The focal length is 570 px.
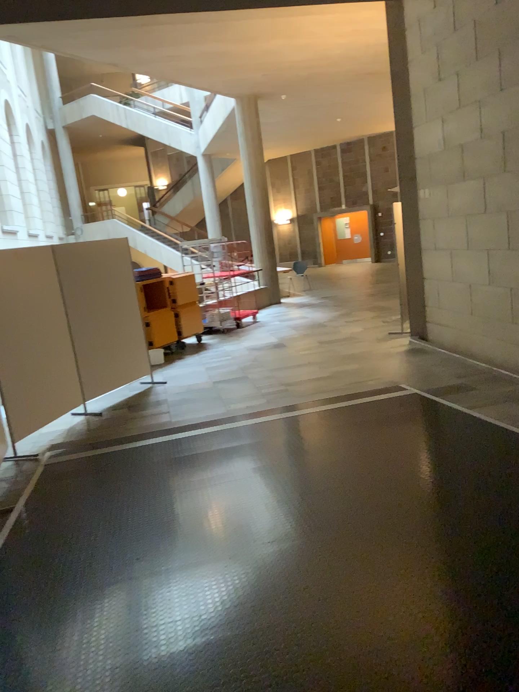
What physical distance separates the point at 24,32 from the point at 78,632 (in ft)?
10.4

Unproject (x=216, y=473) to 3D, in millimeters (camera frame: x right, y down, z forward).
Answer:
(-317, 924, 4105)

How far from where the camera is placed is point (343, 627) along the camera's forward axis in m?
2.22

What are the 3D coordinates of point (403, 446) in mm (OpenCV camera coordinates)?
(1035, 743, 4176)

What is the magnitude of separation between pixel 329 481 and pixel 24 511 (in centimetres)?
219

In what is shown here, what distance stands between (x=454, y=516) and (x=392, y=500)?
39 centimetres

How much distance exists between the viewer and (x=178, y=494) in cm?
381

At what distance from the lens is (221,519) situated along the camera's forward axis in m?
3.34

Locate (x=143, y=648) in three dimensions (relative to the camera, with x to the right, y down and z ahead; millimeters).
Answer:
(-465, 1208, 2273)

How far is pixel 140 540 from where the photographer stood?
322 centimetres

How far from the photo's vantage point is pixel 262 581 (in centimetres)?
263

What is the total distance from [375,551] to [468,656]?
0.78 metres

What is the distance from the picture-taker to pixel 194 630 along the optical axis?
2.34 meters

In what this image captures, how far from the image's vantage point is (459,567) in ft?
8.32

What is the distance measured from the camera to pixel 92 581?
2854 millimetres

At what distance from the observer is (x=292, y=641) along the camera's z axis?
2191 mm
